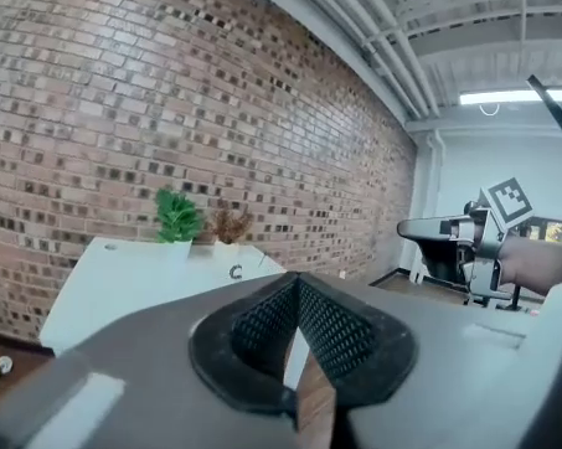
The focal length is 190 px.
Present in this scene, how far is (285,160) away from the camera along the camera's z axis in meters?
1.11

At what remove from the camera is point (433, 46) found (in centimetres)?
93.0

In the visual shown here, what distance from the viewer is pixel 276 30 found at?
0.79m

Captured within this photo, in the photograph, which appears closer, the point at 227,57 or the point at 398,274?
the point at 227,57

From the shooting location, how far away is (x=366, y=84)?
143.1 centimetres

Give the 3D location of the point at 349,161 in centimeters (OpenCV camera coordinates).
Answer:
(59.8, -53.6, 150.2)

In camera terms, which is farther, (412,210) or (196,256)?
(412,210)

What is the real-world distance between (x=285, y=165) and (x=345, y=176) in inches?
25.95

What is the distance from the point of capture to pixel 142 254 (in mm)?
674

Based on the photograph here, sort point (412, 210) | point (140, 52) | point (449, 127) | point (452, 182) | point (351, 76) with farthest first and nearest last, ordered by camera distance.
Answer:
point (412, 210) > point (452, 182) > point (449, 127) > point (351, 76) > point (140, 52)

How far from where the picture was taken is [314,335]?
9.9cm

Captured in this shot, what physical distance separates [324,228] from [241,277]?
982 mm

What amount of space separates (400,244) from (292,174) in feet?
8.80

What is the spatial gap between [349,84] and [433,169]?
7.061 feet

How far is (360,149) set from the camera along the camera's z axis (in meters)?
1.57

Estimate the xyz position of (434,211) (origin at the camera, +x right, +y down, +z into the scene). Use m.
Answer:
(2.385, -0.108, 2.405)

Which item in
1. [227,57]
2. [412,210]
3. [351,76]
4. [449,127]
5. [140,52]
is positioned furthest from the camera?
[412,210]

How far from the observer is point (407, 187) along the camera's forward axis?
101.86 inches

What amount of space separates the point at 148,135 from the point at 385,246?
9.085 feet

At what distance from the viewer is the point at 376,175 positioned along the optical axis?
1.86m

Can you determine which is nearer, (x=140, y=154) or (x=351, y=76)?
(x=140, y=154)

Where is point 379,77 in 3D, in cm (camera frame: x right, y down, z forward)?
(110.9, -161.8, 152.9)

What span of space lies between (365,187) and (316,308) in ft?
6.25
